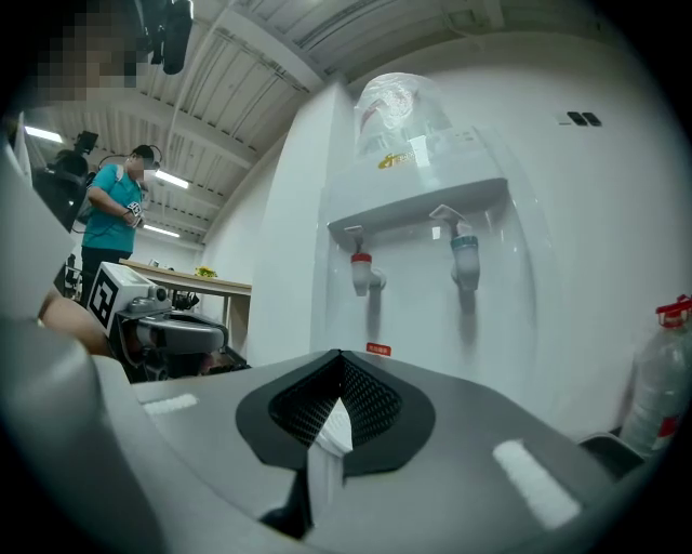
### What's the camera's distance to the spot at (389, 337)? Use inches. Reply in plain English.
Measured from the camera, the spot at (389, 337) is 7.8in away.

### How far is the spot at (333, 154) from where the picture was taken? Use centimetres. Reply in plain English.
The z-distance from the camera to the spot at (333, 154) is 70.5cm.

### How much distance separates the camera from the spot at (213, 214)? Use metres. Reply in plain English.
From the viewpoint of this photo, the spot at (213, 214) is 3.690m away.

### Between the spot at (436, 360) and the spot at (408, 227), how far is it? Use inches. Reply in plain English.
Measured point to point, the spot at (408, 227) and the spot at (436, 360) are 6.8in apart.

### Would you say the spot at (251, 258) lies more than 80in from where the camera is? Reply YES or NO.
NO.

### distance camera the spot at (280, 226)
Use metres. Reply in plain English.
The camera sees the spot at (280, 226) at a depth of 0.758m.

